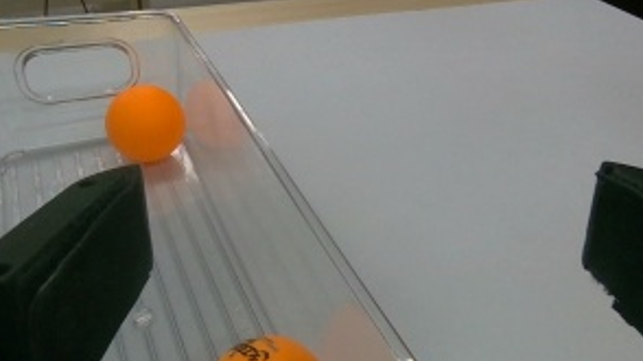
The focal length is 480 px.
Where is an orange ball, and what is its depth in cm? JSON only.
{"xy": [143, 112], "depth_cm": 23.4}
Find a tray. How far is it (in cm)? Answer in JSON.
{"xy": [252, 278], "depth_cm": 21.4}
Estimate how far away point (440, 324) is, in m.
0.21
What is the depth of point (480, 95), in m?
0.38
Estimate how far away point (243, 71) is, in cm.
35.0
